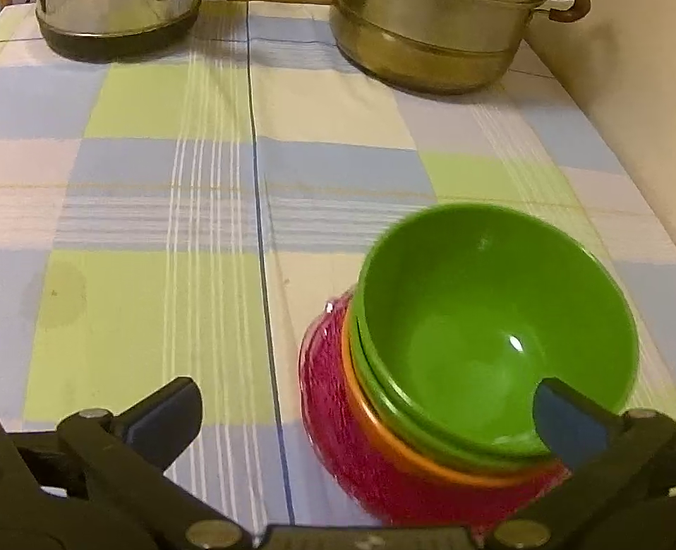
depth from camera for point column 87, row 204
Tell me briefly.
42 centimetres, roughly.
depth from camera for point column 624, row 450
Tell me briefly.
I'd estimate 8 centimetres.
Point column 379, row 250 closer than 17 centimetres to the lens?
No
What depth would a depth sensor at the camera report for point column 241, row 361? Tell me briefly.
Close to 36 centimetres.
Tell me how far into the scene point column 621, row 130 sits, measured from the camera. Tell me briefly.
It's roughly 61 centimetres from the lens.
